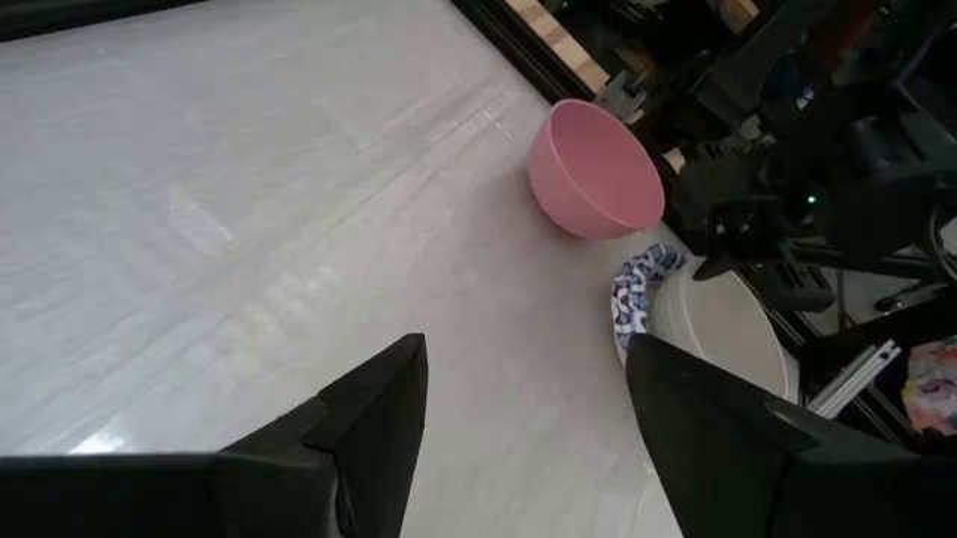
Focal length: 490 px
<question>Are my fingertips within 84 centimeters of the pink bowl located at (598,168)? Return a boolean.</question>
<answer>True</answer>
